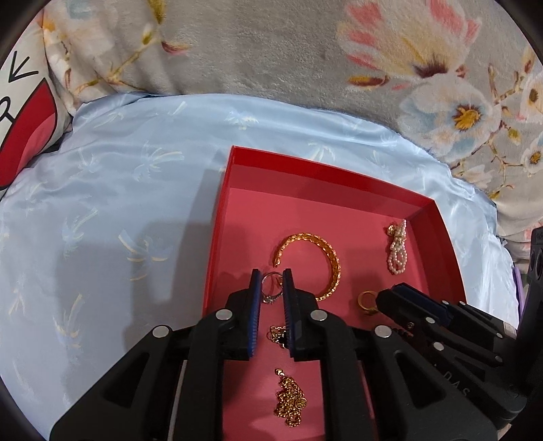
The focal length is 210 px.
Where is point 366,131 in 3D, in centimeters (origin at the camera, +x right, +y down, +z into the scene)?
(13.7, -12.9, 26.1)

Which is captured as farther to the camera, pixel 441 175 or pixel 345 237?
pixel 441 175

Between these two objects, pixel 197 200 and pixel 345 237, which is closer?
pixel 197 200

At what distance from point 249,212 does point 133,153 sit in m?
0.132

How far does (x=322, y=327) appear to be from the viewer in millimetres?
70

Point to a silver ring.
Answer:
[272, 288]

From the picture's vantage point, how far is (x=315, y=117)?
0.247 meters

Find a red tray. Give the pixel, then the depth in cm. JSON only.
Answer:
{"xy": [326, 181], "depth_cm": 18.4}

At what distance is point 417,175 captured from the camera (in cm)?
24.3

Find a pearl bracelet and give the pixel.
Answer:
(398, 249)

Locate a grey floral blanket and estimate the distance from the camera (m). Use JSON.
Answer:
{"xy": [272, 44], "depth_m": 0.183}

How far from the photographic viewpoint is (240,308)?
83 mm

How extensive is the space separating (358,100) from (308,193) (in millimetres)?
178

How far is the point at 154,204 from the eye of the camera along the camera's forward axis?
0.159 metres

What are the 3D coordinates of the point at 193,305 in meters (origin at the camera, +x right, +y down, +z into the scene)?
(-0.055, 0.060, 0.131)

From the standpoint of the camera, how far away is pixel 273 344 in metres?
0.128

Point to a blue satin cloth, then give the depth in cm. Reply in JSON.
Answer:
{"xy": [119, 204], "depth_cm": 14.9}

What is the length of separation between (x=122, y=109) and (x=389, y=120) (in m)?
0.393

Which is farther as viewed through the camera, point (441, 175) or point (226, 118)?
point (441, 175)

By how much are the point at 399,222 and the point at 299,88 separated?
22.0cm

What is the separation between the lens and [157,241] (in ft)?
0.485

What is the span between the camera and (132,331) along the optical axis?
106 millimetres

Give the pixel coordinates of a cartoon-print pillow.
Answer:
(24, 112)
